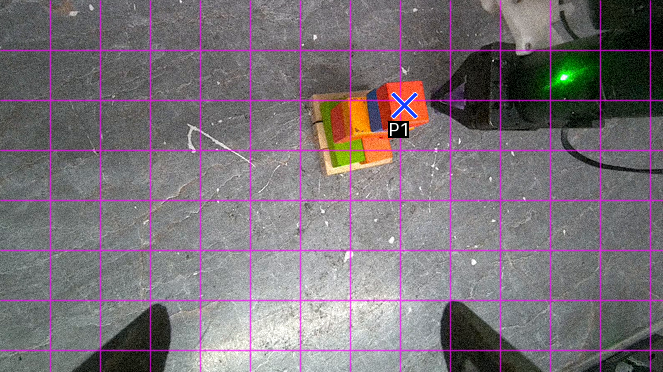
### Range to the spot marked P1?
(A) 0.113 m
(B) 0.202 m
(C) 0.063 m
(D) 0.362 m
(B)

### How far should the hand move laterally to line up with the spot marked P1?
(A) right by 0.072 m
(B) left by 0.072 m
(A)

